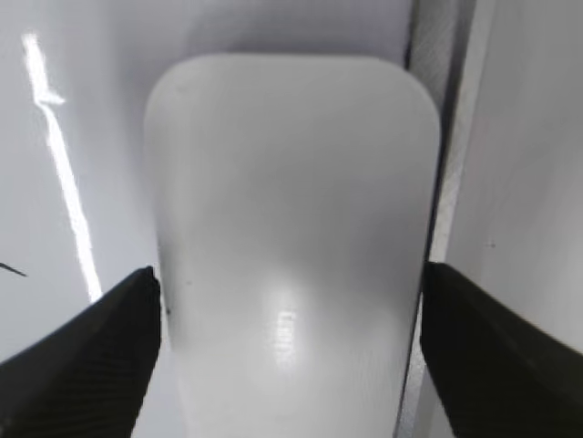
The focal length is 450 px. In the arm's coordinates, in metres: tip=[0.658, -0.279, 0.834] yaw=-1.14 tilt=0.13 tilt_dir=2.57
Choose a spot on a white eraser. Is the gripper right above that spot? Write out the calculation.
White eraser: pixel (291, 237)
Spot straight below the gripper: (289, 296)
Error right in the image ≈ 0.001 m
Error up in the image ≈ 0.024 m
Image right, in the arm's axes = (cos(yaw), sin(yaw)) = (cos(-1.14), sin(-1.14)) = (0.418, -0.909)
Image up, in the arm's axes = (-sin(yaw), cos(yaw)) = (0.909, 0.418)
Move = error right * image right + error up * image up = 0.001 * (0.418, -0.909) + 0.024 * (0.909, 0.418) = (0.022, 0.009) m
Goal = tip + move = (0.658, -0.279) + (0.022, 0.009) = (0.680, -0.270) m
Distance to move = sqrt(0.022^2 + 0.009^2) = 0.024 m
Lined up (within 0.02 m)? 0.024 >= 0.02, so no
